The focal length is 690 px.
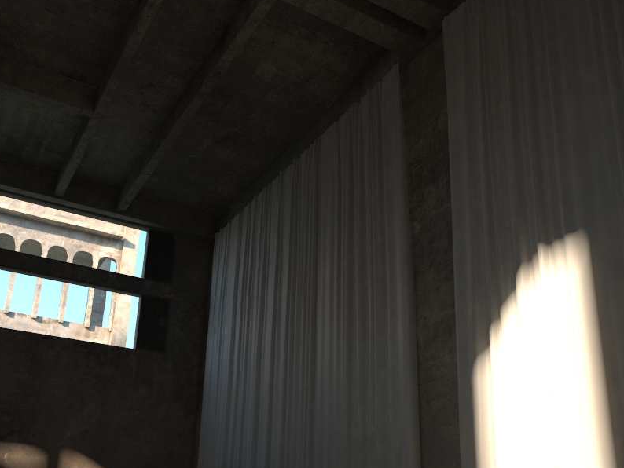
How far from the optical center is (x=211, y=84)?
12375mm

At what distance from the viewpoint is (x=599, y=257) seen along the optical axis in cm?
695

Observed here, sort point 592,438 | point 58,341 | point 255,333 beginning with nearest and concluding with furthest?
point 592,438
point 255,333
point 58,341

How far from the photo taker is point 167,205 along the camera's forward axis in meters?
17.6

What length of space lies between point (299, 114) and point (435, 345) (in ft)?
21.3

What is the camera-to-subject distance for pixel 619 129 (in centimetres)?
710

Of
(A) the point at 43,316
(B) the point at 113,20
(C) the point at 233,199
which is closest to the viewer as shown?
(B) the point at 113,20

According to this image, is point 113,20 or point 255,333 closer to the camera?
point 113,20

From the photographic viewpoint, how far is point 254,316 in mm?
14201

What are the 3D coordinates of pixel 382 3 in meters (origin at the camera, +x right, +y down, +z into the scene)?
(1.04, -3.37, 10.57)

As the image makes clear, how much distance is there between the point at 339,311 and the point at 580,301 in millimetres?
4837

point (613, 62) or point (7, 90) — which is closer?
point (613, 62)

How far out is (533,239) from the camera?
7.86 metres

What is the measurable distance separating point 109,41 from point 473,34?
20.4 ft

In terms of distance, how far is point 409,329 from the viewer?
31.1ft

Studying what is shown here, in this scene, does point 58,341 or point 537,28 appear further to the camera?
point 58,341

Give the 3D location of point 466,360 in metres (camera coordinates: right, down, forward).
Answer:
(1.88, 1.53, 8.26)

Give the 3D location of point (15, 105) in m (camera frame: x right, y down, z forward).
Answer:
(-5.82, -2.49, 14.04)

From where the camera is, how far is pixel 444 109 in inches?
406

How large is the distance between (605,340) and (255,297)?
8720mm

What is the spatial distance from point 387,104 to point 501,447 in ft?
20.0

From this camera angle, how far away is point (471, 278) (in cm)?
852

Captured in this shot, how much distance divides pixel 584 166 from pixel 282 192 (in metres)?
7.82
